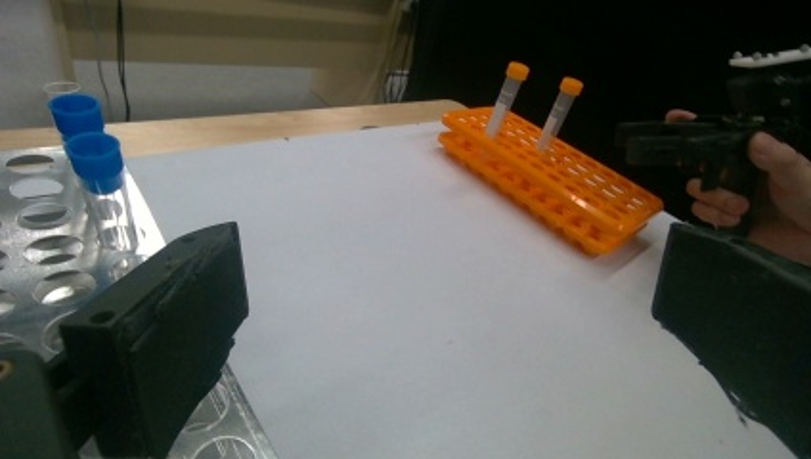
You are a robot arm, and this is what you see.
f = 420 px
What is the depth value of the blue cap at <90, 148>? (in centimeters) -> 15cm
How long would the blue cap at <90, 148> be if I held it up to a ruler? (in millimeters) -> 23mm
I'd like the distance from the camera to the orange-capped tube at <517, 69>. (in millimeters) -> 418mm
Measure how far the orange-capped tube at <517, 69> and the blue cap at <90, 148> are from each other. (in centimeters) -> 38cm
